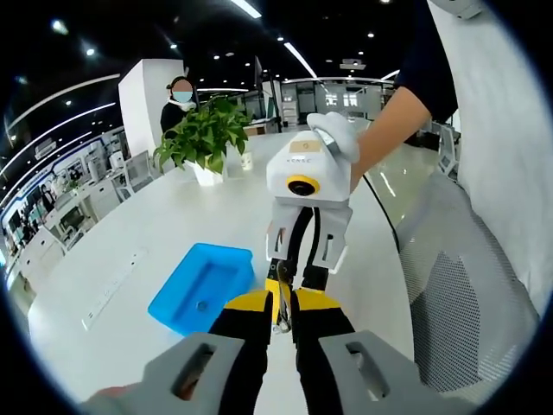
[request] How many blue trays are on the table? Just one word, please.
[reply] One
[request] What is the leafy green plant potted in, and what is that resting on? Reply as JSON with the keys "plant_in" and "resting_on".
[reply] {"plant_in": "white pot", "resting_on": "white table"}
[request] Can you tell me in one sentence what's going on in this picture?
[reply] A person holds a white and yellow gripper device over a white table with a blue tray and a leafy plant on it, in a large office where someone wearing a mask stands in the background.
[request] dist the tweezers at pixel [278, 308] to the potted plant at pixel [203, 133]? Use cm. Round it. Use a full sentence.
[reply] Between the tweezers at pixel [278, 308] and the potted plant at pixel [203, 133], the distance is 56 cm.
